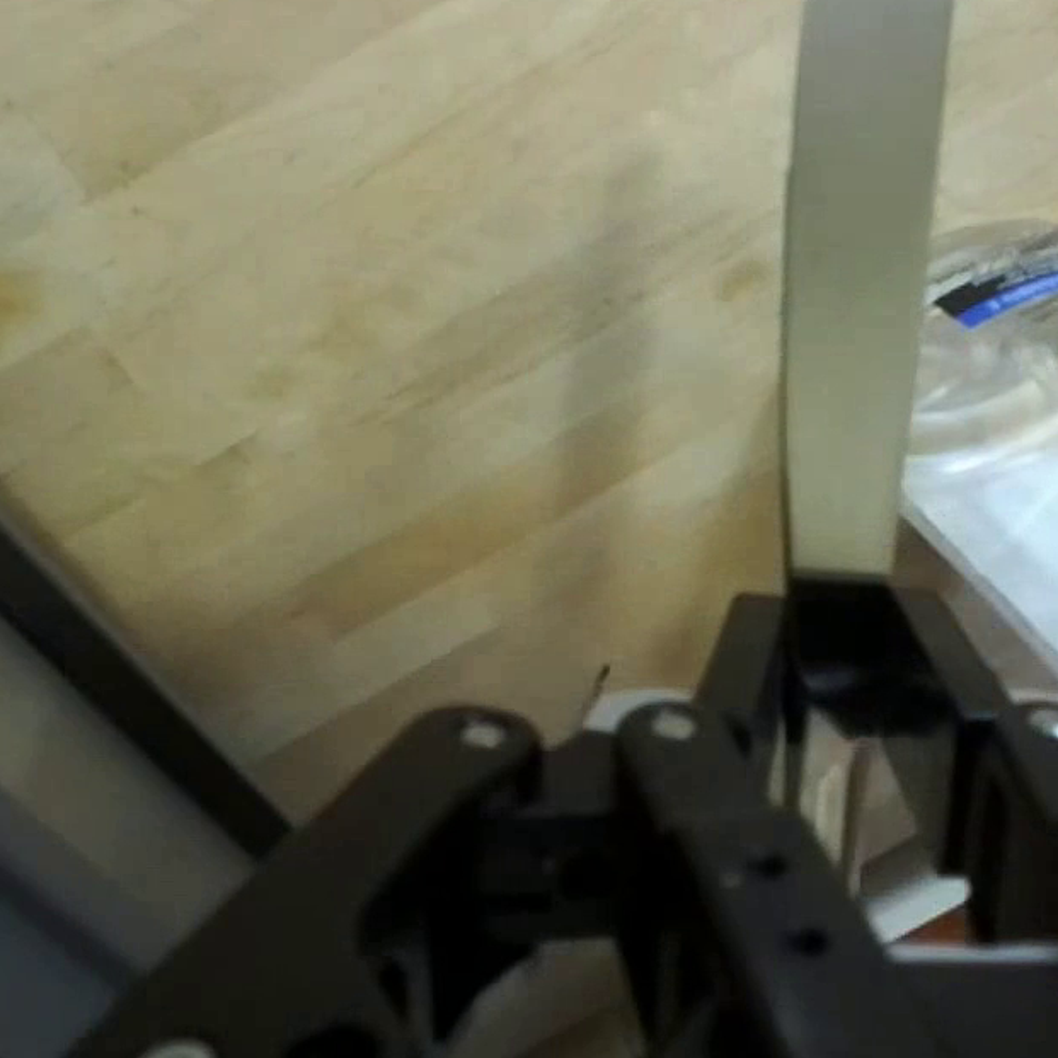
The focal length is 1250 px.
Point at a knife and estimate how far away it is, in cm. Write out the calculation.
Location: (864, 263)
Edge pixels: (784, 241), (930, 254)
Size in pixels = √((930 − 784)² + (254 − 241)²) = 147 px
Real size ≈ 1.6 cm
Depth = focal length × real size ÷ size in pixels = 1250 × 1.6 ÷ 147 = 13.6 cm
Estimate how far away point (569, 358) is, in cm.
34.5
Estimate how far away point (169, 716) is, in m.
0.309
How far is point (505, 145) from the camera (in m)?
0.311
